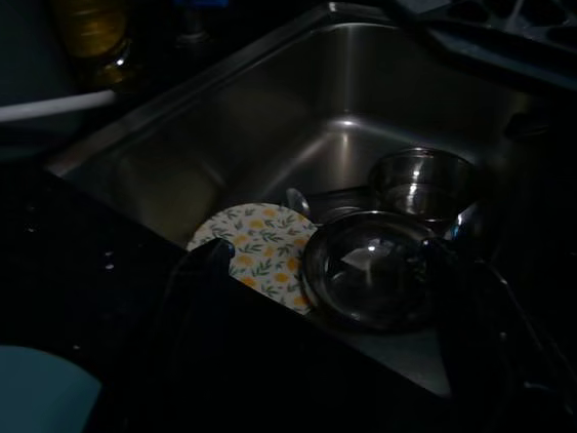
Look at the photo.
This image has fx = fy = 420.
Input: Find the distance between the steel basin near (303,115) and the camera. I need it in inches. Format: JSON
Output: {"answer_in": 25.9}
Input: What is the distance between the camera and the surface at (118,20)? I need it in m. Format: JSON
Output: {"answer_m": 0.449}
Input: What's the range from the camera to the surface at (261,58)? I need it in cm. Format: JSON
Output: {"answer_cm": 54.6}
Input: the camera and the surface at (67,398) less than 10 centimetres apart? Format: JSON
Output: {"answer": false}
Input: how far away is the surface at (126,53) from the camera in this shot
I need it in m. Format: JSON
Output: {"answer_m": 0.464}
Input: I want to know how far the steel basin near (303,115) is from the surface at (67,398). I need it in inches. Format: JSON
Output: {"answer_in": 21.3}
